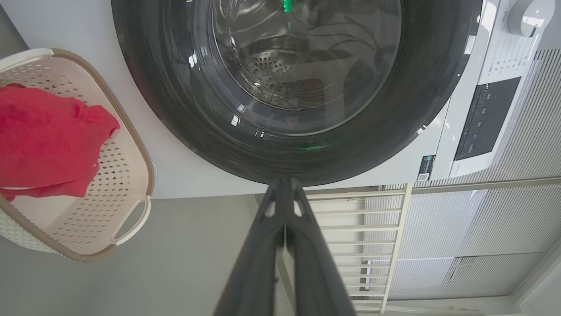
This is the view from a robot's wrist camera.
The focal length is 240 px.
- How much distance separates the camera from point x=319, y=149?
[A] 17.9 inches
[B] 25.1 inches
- A
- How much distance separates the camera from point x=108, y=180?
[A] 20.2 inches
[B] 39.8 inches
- A
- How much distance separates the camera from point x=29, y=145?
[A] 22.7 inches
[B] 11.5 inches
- B
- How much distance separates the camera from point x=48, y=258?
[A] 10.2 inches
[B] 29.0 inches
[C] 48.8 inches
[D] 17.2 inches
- D
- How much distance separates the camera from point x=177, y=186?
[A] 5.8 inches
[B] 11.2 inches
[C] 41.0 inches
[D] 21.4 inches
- D
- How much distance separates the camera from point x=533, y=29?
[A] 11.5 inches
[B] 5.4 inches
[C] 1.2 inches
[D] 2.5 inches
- A
